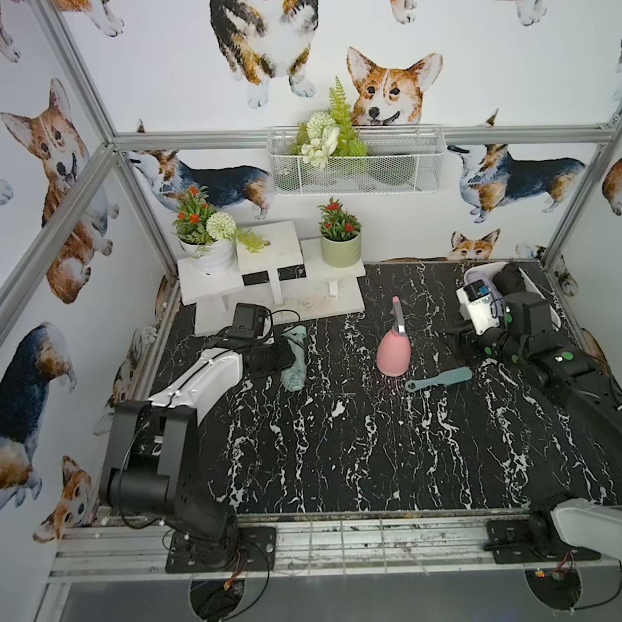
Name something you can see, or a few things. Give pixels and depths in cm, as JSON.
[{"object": "fern and white flowers", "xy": [325, 136], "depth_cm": 80.4}, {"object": "white pot red flowers", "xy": [209, 238], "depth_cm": 89.9}, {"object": "green pot red flowers", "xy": [340, 232], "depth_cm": 92.6}]
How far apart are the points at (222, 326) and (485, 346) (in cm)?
70.4
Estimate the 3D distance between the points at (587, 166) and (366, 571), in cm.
107.8
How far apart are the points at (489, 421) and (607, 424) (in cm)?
43.7
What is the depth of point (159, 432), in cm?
49.4
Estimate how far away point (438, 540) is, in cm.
77.3
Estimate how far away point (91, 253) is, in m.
0.873
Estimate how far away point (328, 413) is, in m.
0.933
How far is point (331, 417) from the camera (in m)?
0.927
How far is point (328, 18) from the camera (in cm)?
78.6
